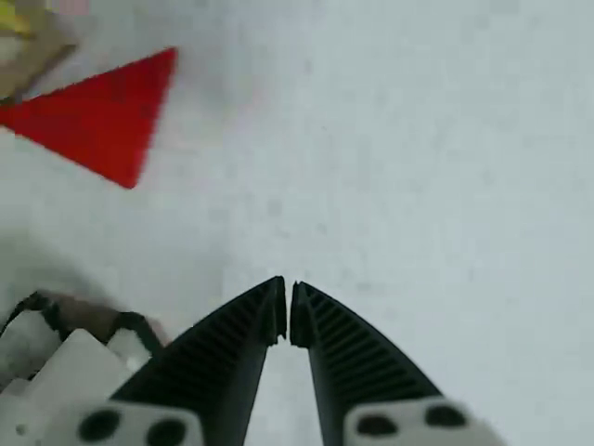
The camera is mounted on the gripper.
Give me the range from the camera to the spot at [228, 201]. [meters] Answer in JSON. Answer: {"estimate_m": 0.196}
the depth at the spot at [332, 325]? [meters] Answer in JSON. Answer: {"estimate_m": 0.108}
How far away from the viewer does the spot at [507, 424] sit? [meters] Answer in JSON. Answer: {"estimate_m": 0.248}
Need depth of the spot at [304, 175] from the camera. [meters] Answer in JSON. Answer: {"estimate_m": 0.186}
Find how much deeper the spot at [66, 268] is than the spot at [560, 156] in this image. [meters] Answer in JSON. Answer: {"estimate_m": 0.051}
Can you measure the spot at [304, 175] to the spot at [251, 303]? [meters] Answer in JSON. Answer: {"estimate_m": 0.085}
